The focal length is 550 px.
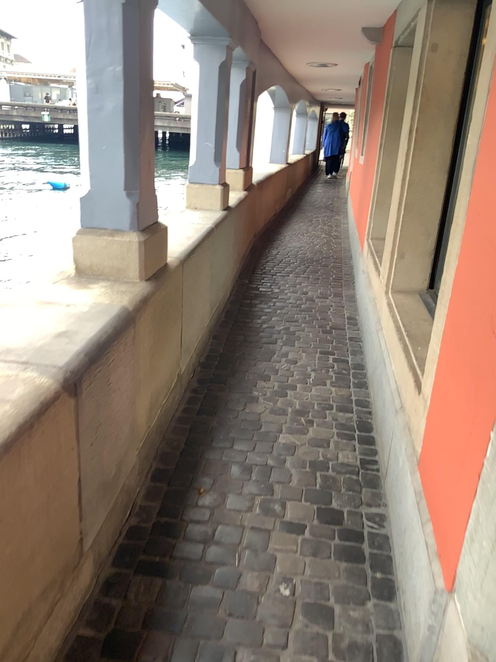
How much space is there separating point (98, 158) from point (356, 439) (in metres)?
1.60

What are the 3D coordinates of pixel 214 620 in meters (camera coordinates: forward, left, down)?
(1.54, 0.09, 0.83)

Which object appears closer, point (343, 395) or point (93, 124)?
point (93, 124)

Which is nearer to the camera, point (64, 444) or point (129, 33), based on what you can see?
point (64, 444)

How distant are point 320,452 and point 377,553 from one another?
596 mm

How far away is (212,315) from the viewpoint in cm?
378

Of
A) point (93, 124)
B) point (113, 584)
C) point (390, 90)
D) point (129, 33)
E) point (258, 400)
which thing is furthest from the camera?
point (390, 90)

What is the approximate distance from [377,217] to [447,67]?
5.22 ft

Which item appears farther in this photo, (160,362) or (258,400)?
(258,400)

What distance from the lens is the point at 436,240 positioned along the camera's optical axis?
253 centimetres

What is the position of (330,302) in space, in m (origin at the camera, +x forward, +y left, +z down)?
(4.26, -0.65, -0.16)

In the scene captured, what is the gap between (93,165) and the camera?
6.58 ft

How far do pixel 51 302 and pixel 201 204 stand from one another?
7.18 feet

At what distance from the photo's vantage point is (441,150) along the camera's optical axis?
2590mm

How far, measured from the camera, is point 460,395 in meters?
1.36

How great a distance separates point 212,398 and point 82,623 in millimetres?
1365

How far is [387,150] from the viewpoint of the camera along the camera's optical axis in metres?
3.98

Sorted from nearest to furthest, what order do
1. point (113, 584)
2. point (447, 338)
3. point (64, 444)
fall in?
point (64, 444)
point (447, 338)
point (113, 584)

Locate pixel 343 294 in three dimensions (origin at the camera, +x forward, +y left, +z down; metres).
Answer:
(4.45, -0.78, -0.23)

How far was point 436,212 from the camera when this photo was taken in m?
2.59

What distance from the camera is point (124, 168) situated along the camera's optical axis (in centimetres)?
200

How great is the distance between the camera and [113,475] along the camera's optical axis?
182 cm

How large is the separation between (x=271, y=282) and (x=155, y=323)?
2.59 meters
